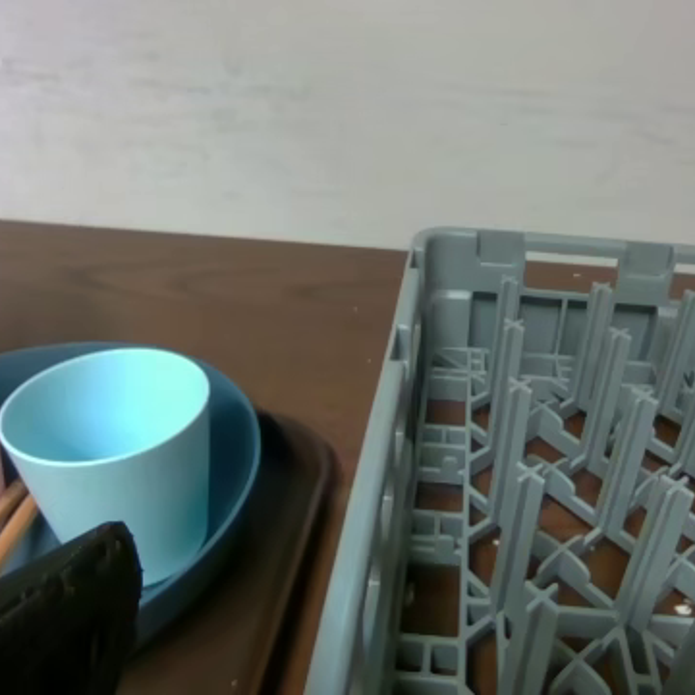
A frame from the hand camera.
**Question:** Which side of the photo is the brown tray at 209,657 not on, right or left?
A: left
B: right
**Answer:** B: right

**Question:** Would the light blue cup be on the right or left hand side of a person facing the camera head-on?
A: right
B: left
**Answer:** A: right

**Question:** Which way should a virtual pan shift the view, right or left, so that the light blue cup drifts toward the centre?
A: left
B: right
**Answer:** A: left

